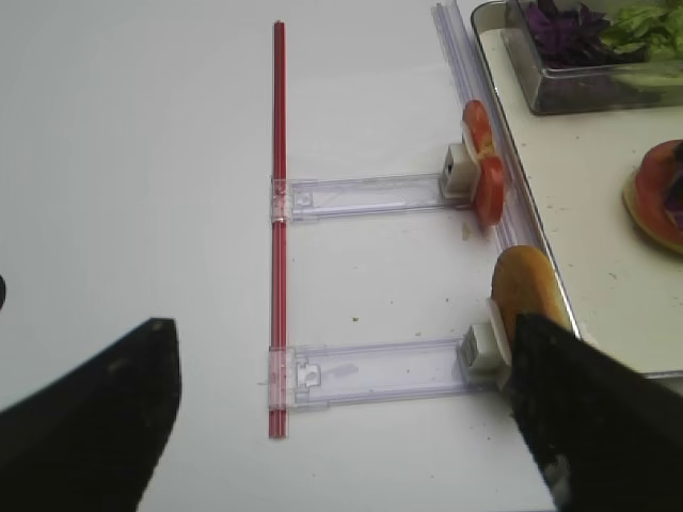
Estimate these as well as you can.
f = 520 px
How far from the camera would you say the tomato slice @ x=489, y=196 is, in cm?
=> 34.4
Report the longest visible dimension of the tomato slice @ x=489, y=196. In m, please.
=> 0.049
